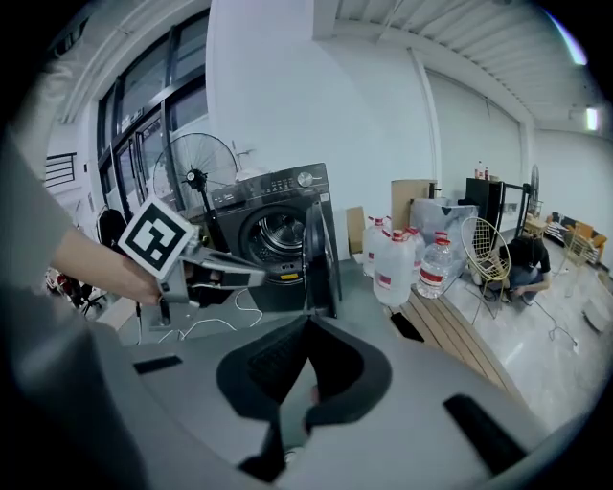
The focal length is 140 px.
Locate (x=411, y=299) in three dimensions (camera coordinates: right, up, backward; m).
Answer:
(0.793, -0.425, -0.952)

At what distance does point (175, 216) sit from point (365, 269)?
1.341m

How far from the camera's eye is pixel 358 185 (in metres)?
1.339

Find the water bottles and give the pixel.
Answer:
[393,268]

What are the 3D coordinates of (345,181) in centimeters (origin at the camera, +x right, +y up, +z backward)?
(34.9, 61.7, -132.4)

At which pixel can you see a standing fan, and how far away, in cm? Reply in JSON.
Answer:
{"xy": [196, 177], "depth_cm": 100.0}

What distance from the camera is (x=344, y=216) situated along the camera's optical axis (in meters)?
1.401

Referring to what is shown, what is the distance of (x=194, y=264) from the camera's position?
14.2 centimetres

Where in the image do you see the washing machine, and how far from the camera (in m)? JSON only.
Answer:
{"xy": [268, 215], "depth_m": 0.687}

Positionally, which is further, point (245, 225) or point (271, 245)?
point (271, 245)

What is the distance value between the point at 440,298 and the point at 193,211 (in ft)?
8.521

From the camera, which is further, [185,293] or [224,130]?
[224,130]

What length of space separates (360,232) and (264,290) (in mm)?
1096

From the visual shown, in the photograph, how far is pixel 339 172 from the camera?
50.81 inches

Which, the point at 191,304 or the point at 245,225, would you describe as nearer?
the point at 191,304

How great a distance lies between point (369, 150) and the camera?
120.1 cm

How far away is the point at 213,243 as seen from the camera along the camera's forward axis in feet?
5.636

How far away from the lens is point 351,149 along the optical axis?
1201 mm

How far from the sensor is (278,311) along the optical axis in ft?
3.170

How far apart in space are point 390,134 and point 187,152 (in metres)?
2.444
